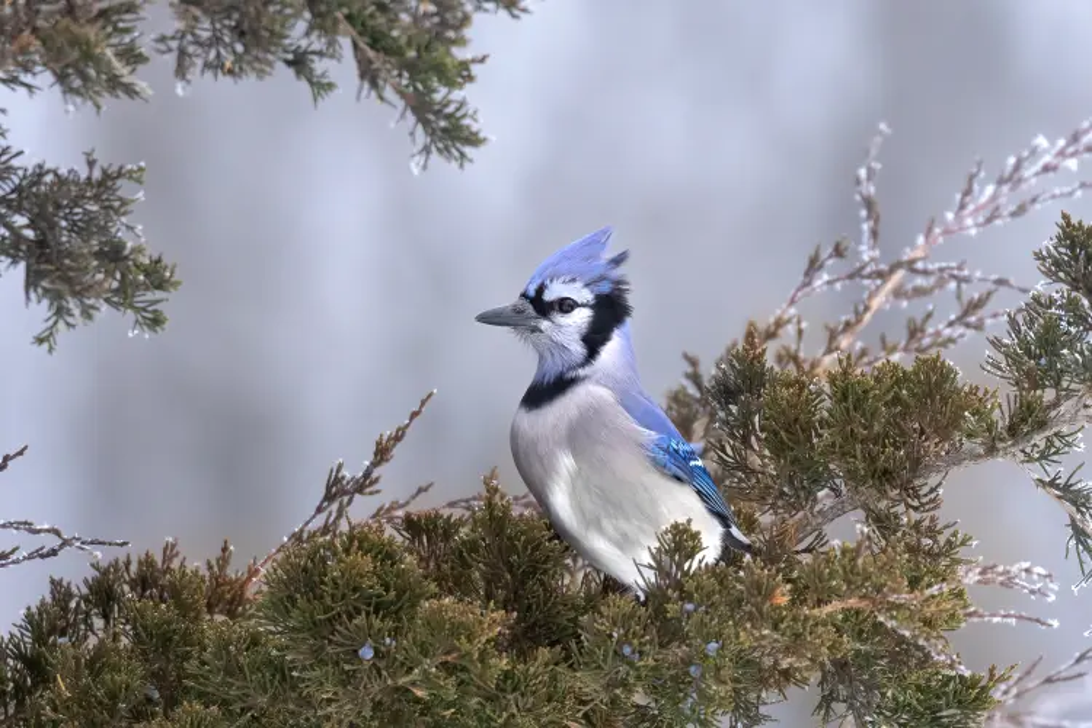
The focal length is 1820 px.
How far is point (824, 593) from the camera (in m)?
0.586
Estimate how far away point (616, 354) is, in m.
0.748
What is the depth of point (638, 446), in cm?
70.5
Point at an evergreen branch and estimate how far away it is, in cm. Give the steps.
Pixel: (344, 494)
Endpoints: (245, 587), (434, 395)
Size in the image = sqrt((434 - 245)^2 + (587 - 395)^2) = 269 px
True size ≈ 10.5 cm
Depth = focal length * true size / size in the image = 1820 * 10.5 / 269 = 71.0 cm
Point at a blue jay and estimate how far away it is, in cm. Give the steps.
Pixel: (602, 422)
Endpoints: (546, 259), (642, 591)
Size in the image = sqrt((642 - 546)^2 + (591 - 259)^2) = 346 px
True size ≈ 13.5 cm
Depth = focal length * true size / size in the image = 1820 * 13.5 / 346 = 71.0 cm
